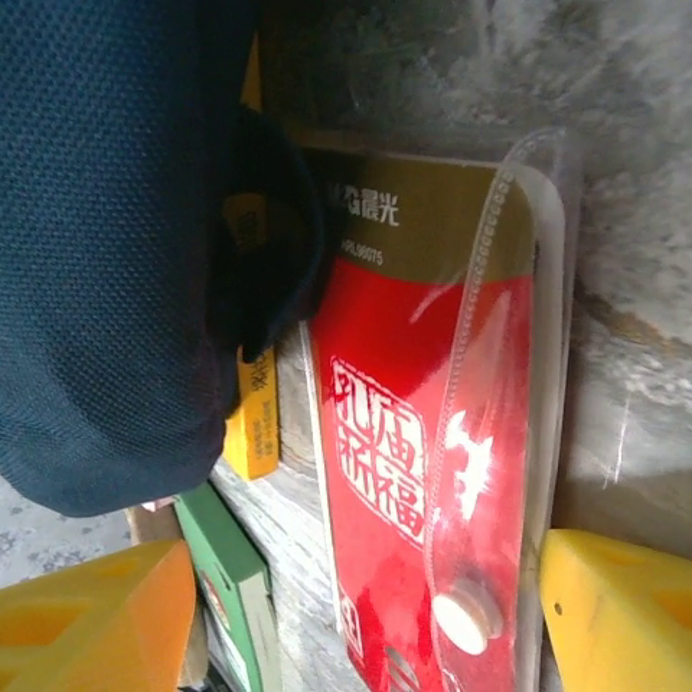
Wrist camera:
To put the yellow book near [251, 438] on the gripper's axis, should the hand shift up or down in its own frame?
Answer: down
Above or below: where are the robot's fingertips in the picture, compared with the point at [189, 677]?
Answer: above
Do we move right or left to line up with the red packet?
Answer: right
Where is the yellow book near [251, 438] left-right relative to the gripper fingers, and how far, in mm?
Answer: left: 36 mm
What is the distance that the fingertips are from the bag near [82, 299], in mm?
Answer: 59 mm
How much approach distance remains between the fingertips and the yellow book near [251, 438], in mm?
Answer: 89 mm
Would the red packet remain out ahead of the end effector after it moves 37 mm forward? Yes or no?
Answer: no
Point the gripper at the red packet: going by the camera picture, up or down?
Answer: up
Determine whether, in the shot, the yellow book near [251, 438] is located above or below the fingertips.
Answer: above
